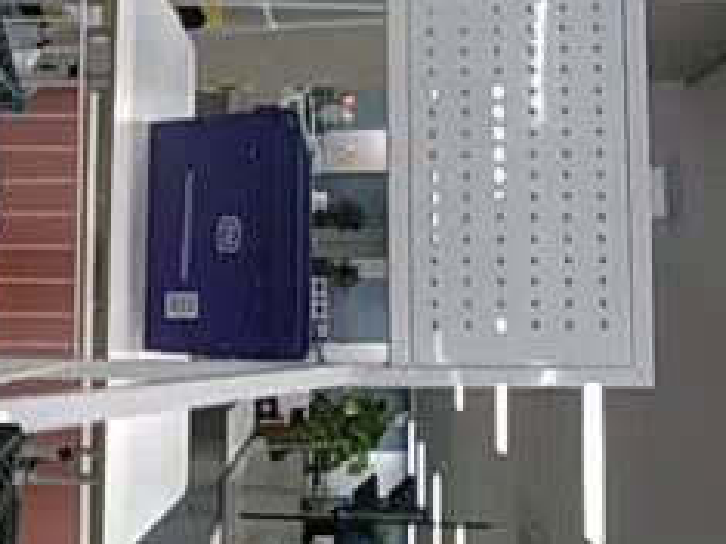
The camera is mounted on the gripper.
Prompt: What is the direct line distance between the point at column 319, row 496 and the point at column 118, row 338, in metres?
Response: 7.15

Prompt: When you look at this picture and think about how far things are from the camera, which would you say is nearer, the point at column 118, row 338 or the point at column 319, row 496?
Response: point at column 118, row 338

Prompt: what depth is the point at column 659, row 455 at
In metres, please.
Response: 3.28

